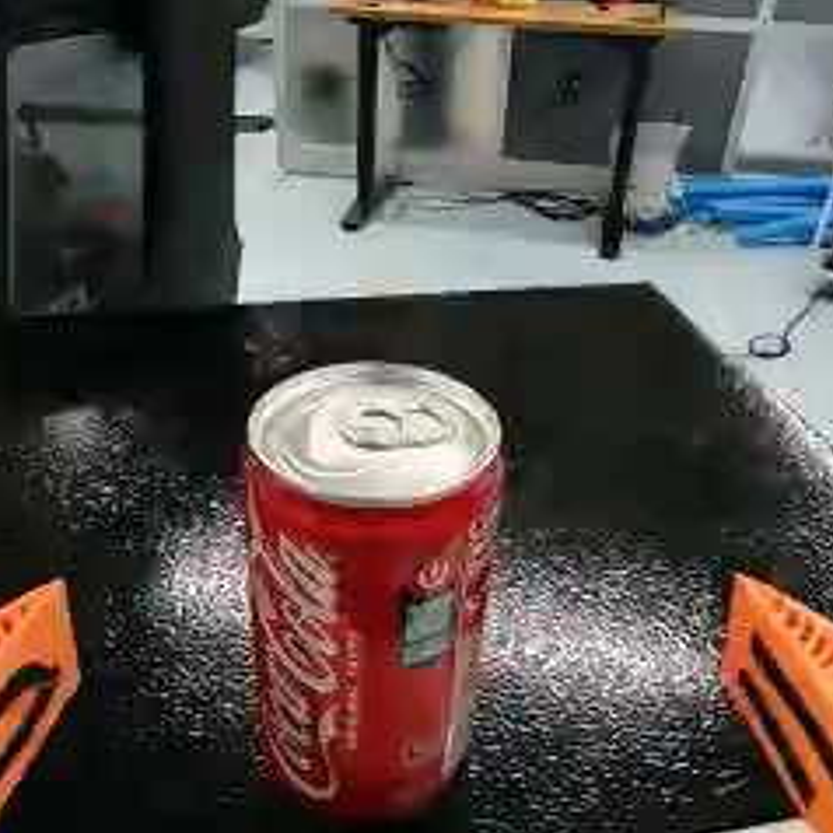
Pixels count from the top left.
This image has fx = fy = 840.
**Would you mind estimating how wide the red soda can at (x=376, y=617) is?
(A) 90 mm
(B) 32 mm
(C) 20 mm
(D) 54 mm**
(D) 54 mm

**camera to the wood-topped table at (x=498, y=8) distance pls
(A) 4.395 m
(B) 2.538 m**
(B) 2.538 m

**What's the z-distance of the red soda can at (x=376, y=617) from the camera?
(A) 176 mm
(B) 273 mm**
(A) 176 mm

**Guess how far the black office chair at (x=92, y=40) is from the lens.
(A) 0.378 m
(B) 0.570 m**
(B) 0.570 m

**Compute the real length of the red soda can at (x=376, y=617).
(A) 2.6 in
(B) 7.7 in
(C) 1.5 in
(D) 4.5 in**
(D) 4.5 in

